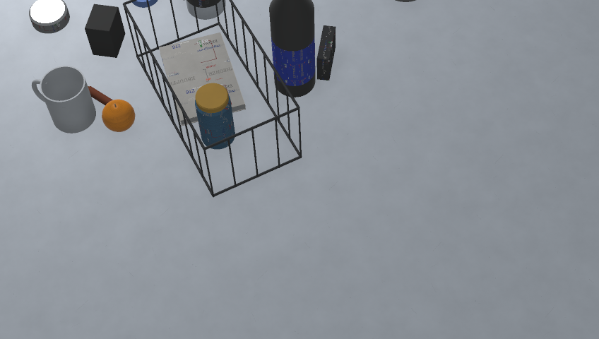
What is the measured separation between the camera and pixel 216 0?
219.0cm

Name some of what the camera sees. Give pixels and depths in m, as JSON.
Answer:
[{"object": "box", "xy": [325, 53], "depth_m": 2.077}, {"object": "mug", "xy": [65, 88], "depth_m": 2.084}]

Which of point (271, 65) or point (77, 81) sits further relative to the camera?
point (77, 81)

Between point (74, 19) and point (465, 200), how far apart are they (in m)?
0.96

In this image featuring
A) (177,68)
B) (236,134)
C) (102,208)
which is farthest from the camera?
(177,68)

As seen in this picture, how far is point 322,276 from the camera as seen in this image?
1.89 meters

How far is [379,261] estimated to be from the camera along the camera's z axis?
1900 millimetres

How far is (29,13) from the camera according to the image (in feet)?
7.24

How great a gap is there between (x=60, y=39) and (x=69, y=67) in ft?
0.68

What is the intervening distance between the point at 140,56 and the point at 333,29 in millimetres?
425

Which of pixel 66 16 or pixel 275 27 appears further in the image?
pixel 66 16

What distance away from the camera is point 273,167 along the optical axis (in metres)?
2.01

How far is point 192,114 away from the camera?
206.8 centimetres

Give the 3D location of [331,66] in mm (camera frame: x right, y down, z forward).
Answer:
(69, -223, 2139)

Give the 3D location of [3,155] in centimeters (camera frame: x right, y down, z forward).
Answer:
(-61.0, -3.0, 204.9)

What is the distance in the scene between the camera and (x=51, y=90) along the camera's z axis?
2.06 metres

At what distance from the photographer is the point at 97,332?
6.023 feet

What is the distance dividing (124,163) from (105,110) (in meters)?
0.12
